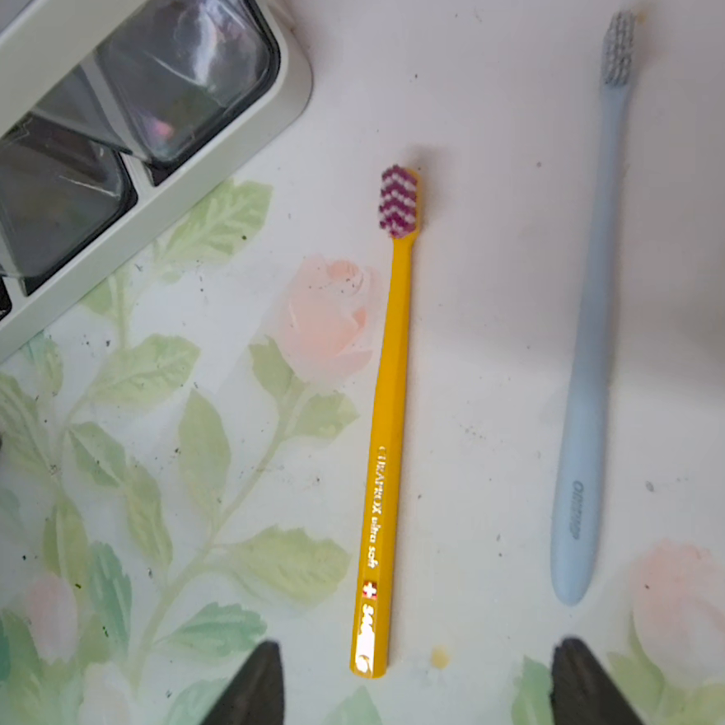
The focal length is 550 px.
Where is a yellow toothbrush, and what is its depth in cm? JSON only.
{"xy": [385, 421], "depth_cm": 20.9}
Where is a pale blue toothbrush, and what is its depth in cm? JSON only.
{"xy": [587, 380], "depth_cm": 19.3}
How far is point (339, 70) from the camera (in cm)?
22.2
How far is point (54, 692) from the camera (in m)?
0.26
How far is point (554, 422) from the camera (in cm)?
19.9
